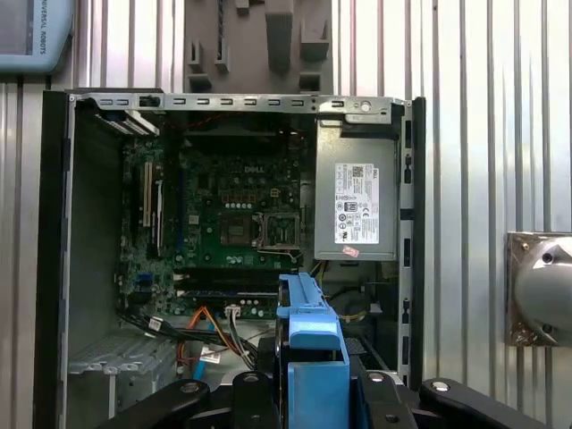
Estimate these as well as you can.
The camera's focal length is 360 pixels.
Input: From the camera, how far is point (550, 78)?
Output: 511 millimetres
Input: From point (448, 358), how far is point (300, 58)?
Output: 474 millimetres
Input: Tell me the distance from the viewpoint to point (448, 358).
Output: 501 millimetres
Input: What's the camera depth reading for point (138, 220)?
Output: 478 millimetres
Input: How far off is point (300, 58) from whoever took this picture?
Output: 498 millimetres
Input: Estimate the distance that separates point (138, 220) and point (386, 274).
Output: 328 millimetres
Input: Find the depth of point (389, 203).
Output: 342 millimetres
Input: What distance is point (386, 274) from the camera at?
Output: 405 millimetres
